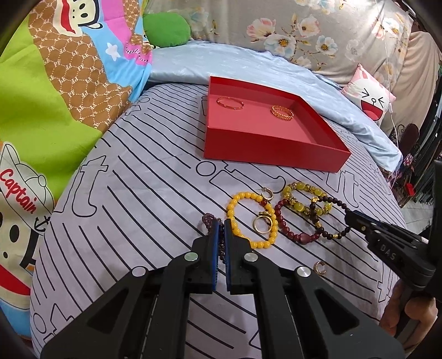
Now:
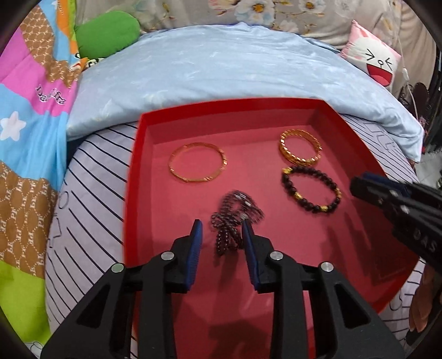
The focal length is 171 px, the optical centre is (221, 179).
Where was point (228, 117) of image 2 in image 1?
[248, 91]
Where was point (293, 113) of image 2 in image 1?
[282, 99]
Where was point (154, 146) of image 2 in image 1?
[209, 94]
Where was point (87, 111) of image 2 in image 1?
[167, 69]
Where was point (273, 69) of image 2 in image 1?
[278, 82]
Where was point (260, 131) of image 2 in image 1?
[263, 103]
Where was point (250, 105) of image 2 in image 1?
[260, 88]
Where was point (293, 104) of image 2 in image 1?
[282, 94]
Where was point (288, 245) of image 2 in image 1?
[269, 134]
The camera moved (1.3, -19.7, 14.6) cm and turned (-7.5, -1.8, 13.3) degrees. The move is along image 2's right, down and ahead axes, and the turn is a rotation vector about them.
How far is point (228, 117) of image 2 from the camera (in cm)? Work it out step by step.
Same point in image 1: (248, 91)
Lens distortion: too large to triangulate
Estimated depth ~ 19.2 cm
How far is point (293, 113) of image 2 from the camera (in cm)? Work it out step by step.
Same point in image 1: (282, 99)
Lens distortion: too large to triangulate
Estimated depth ~ 20.2 cm
